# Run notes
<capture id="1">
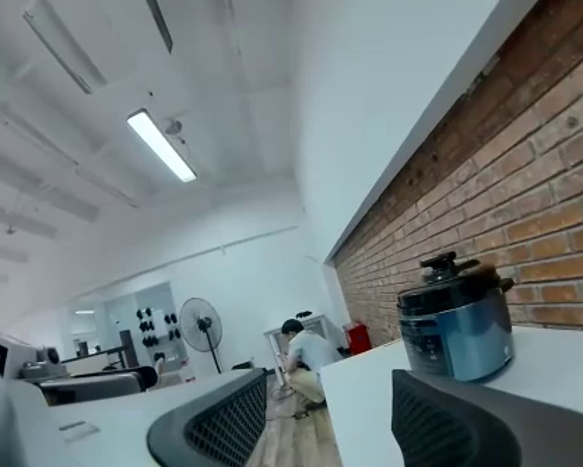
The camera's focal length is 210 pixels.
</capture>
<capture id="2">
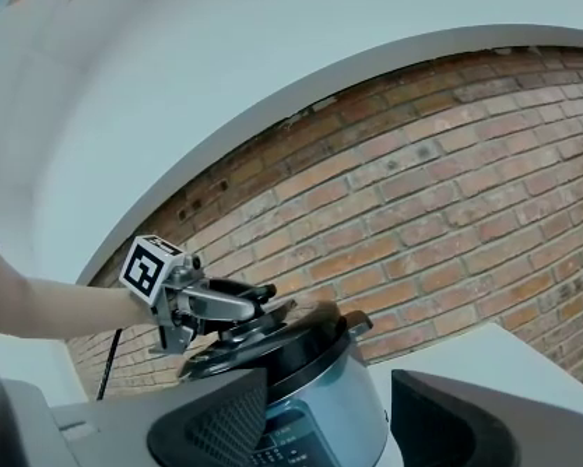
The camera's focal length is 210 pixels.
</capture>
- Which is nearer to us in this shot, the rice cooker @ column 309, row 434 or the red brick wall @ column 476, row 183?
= rice cooker
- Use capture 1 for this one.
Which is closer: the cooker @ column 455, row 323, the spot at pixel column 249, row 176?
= cooker @ column 455, row 323
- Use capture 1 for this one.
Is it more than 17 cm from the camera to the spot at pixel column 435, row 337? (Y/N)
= Y
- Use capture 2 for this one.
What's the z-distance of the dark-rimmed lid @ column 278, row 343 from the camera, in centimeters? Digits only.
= 19
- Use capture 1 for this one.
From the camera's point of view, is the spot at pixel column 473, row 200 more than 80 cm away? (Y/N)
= N
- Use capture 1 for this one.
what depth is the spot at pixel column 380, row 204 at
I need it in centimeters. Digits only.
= 119
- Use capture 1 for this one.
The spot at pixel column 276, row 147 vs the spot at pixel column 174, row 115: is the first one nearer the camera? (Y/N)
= N
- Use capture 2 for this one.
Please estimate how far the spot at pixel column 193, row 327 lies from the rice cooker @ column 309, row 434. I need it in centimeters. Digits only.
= 20
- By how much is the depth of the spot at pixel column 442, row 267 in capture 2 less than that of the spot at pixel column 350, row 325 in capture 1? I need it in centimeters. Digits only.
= 195
